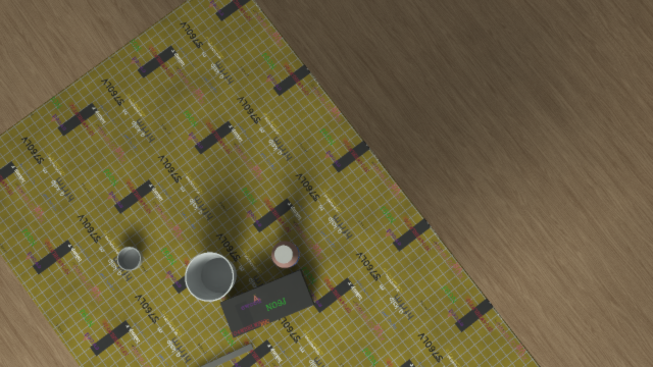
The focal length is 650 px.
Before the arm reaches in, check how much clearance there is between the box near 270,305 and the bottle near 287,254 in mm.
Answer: 11
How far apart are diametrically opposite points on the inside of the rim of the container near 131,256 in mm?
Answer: 39
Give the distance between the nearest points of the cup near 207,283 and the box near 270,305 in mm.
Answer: 9
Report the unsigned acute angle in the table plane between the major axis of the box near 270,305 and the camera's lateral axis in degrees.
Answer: 22
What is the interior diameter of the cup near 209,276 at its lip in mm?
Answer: 79
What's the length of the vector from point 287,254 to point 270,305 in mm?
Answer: 116
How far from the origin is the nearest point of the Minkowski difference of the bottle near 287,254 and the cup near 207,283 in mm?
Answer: 69
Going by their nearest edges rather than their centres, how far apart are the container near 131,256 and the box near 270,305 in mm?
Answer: 164
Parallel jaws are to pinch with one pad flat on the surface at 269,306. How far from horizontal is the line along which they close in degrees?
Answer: 90
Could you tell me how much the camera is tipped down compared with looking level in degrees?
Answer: 84
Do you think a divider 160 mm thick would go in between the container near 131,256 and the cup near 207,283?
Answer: No.
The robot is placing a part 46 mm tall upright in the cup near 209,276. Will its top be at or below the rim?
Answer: Yes.
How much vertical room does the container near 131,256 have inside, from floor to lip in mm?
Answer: 23
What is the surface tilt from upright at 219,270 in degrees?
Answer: 90
